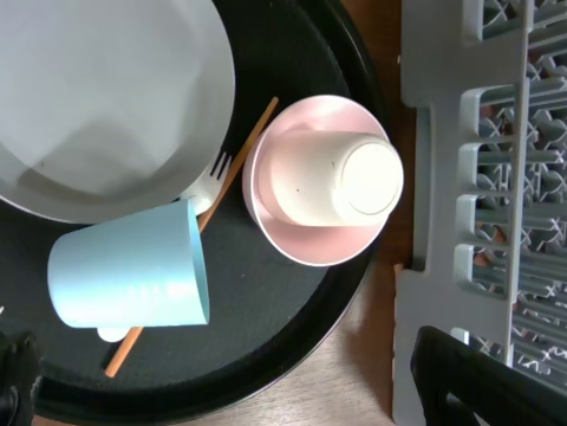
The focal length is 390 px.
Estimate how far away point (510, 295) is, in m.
0.273
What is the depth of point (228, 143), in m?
0.294
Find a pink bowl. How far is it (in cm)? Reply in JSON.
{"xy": [317, 246], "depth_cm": 28.4}
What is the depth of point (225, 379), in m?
0.306
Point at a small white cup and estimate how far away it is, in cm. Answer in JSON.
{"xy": [330, 172], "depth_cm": 23.5}
